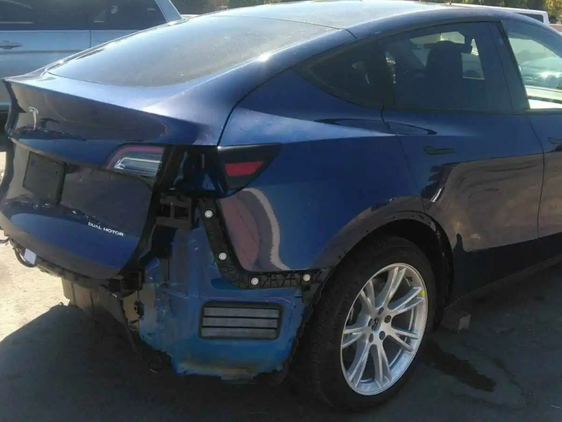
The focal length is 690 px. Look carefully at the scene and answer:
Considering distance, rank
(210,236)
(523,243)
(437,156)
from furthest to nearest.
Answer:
(523,243) > (437,156) > (210,236)

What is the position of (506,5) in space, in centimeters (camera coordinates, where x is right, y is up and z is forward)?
(1852, 1684, 5461)

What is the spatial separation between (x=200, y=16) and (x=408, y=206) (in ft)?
5.67

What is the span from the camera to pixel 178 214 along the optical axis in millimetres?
2493

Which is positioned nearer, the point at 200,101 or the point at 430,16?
the point at 200,101

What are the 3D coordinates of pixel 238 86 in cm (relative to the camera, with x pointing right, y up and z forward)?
(-17, 49, 267)

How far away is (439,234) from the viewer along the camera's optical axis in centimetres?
318

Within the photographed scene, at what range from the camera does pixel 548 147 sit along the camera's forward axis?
3693mm

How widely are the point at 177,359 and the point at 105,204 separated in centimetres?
65

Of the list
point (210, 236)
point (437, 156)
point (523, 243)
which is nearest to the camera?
point (210, 236)

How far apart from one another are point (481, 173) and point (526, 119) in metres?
0.56

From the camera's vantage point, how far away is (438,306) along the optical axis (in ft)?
11.2

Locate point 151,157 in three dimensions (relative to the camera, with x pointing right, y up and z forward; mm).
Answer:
(-467, 195, 2522)

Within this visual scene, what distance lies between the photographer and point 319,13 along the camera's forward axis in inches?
135

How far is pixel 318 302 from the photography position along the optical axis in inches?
109

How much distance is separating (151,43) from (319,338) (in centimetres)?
166

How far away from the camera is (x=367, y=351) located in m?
3.04

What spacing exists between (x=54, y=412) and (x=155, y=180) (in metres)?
1.23

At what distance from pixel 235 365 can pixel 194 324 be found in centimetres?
24

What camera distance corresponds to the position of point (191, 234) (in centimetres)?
251

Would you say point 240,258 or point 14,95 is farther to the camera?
point 14,95

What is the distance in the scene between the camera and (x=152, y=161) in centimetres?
252

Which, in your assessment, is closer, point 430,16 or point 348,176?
point 348,176
